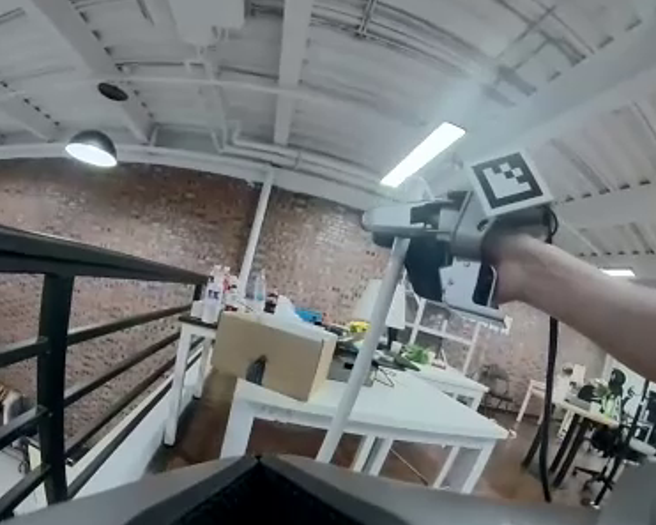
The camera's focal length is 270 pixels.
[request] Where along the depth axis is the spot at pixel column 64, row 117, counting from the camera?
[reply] About 277.0 centimeters
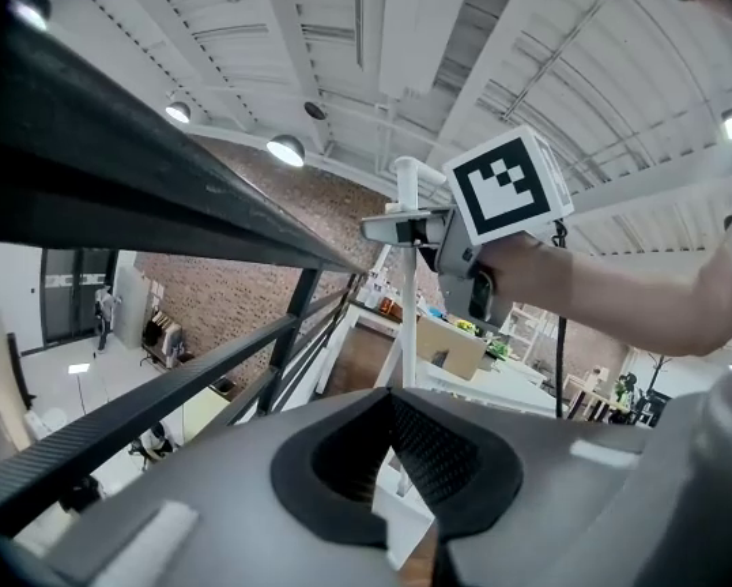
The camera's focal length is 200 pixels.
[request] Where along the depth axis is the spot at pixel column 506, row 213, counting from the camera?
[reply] About 11.1 centimeters
